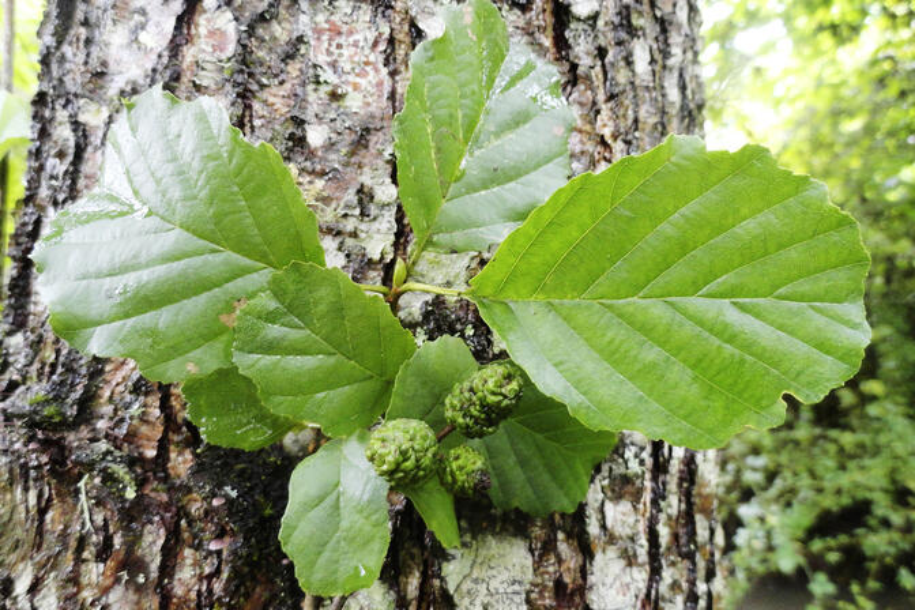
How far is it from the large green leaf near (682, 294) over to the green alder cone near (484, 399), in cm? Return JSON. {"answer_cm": 4.7}
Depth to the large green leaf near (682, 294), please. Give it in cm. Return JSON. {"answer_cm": 14.3}
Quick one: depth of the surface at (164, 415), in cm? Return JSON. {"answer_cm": 16.5}
